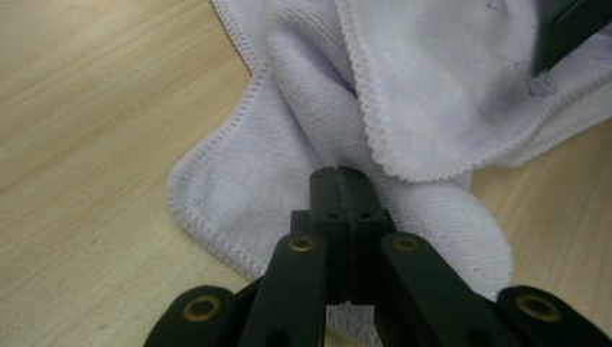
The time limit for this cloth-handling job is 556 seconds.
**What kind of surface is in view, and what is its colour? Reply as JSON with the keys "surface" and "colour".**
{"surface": "flat wood-grain surface", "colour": "light tan"}

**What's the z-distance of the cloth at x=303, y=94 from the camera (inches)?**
4.0 in.

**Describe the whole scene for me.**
A pale, whitish cloth with stitched edges lies folded and bunched on a light wood-grain surface. A black gripper reaches in from the bottom of the view with its fingers together over the cloth. Part of another dark object shows at the top right, near a faint bluish print on the fabric.

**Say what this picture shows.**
It shows a black gripper over a crumpled pale cloth on a light wood-grain surface.

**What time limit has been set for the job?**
556 seconds

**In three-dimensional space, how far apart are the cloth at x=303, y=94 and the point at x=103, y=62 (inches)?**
3.6 in.

